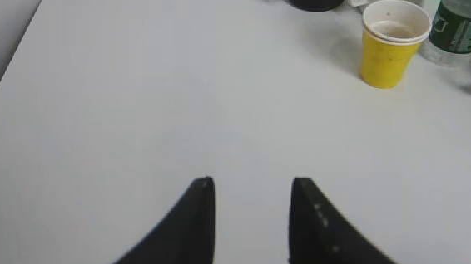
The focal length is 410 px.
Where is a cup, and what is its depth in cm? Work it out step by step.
Location: (396, 24)
Opposite edges: (394, 85), (397, 0)
Size in the image = sqrt((397 - 394)^2 + (85 - 0)^2) = 85 px
Actual size: about 9.8 cm
Depth = focal length * actual size / size in the image = 410 * 9.8 / 85 = 47.3 cm
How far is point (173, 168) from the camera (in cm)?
41.8
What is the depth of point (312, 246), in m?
0.092
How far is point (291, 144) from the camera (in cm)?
43.6
